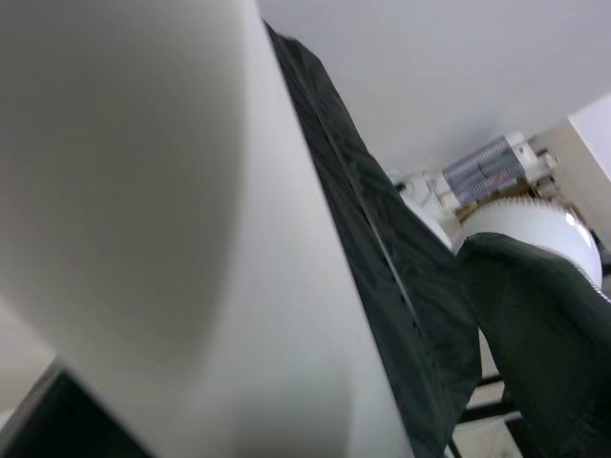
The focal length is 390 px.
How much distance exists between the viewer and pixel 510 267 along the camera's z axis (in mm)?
78

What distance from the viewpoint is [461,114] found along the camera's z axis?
90.1 centimetres

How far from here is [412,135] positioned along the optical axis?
35.37 inches

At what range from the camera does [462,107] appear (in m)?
0.875

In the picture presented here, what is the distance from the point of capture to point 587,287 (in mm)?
65

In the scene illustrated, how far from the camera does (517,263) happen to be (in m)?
0.076

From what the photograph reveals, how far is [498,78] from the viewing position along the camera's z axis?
83.9 centimetres
